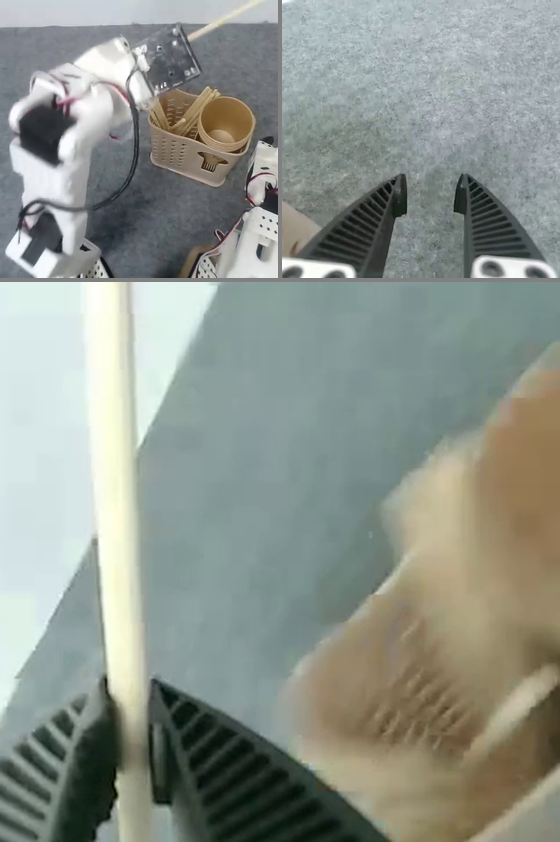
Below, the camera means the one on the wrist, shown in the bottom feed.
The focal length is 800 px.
How far is the point at (267, 674) from the point at (13, 551)? Answer in inches. Use a full sentence. The real-world distance between the point at (267, 674) and the point at (13, 551) is approximately 7.9 inches.
How far is the point at (183, 616) from the point at (366, 556)? Answer in inches. Use a full sentence. The real-world distance between the point at (183, 616) and the point at (366, 556) is approximately 4.0 inches.
How far is the point at (285, 426) from the point at (34, 665)? Answer in inches. Use a full sentence. The real-world distance between the point at (285, 426) and the point at (34, 665) is approximately 7.9 inches.
In this picture, how far from the camera is the point at (285, 426)? Answer in inches. Use a full sentence. The estimated depth of the point at (285, 426) from the camera is 18.2 inches.
How far away from the viewer does the point at (34, 665) sit? Answer in inches. Use a full sentence. The camera is separated from the point at (34, 665) by 17.9 inches.
